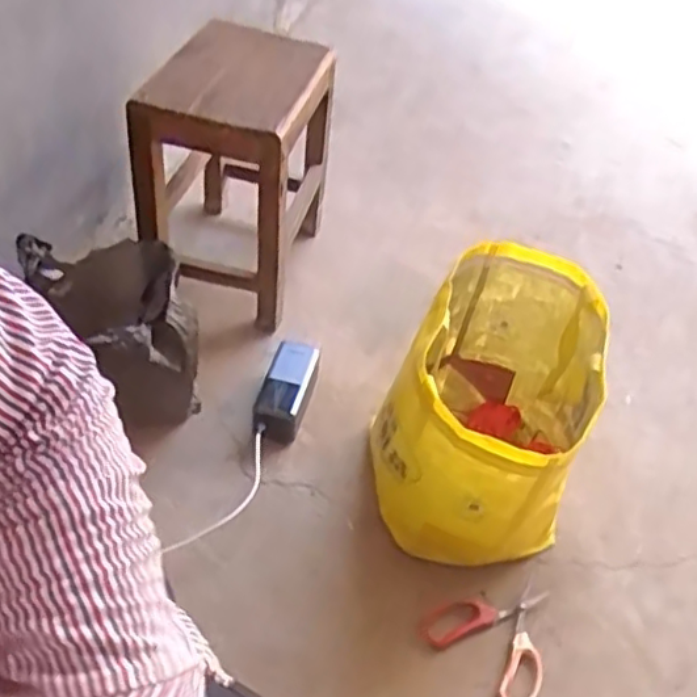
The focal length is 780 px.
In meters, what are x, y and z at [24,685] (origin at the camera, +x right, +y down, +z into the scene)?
(-0.127, 0.133, 0.307)

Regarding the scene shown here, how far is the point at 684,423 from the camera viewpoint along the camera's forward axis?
107.6cm

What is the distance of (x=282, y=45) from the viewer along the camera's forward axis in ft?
3.782

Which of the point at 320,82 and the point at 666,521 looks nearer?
the point at 666,521

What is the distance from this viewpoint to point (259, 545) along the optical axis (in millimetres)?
871

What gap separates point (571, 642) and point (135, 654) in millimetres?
631

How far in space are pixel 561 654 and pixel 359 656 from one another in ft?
0.713

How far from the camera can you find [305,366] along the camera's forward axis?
100.7cm

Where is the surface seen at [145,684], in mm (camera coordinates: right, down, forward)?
(-80, 132, 306)

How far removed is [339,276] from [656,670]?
72.0 cm

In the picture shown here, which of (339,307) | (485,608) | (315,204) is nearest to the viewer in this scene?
(485,608)

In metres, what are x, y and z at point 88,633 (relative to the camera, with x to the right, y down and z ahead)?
(-0.102, 0.112, 0.307)

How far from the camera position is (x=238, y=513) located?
34.16 inches

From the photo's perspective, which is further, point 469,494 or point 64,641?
point 469,494

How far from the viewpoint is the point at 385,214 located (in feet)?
4.350

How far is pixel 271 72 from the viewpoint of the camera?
110.7 cm

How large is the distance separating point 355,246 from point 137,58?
42.9cm

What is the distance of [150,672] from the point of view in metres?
0.309

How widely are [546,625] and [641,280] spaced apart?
70.6cm

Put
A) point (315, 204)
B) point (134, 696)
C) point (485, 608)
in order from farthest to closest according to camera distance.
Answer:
point (315, 204) → point (485, 608) → point (134, 696)

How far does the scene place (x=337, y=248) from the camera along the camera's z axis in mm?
1313

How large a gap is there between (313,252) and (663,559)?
0.737 m

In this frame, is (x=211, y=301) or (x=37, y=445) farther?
(x=211, y=301)
